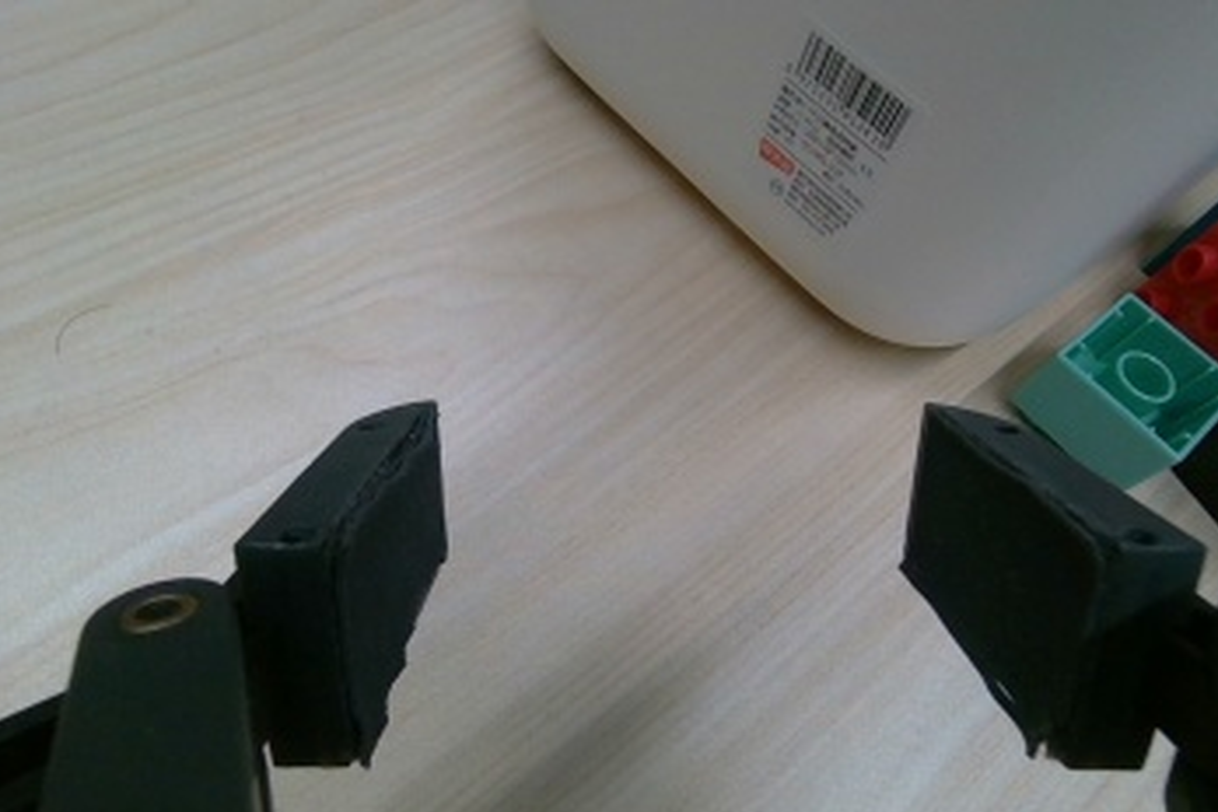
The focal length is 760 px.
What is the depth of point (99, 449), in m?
0.148
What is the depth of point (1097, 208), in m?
0.140
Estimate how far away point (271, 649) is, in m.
0.069
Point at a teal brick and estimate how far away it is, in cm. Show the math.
Position in the image: (1128, 393)
Endpoints: (1076, 343), (1185, 452)
Size in pixels = sqrt((1185 - 1076)^2 + (452 - 343)^2) = 154 px
Real size ≈ 3.1 cm
Distance from the camera = focal length * real size / size in pixels = 760 * 3.1 / 154 = 15.3 cm
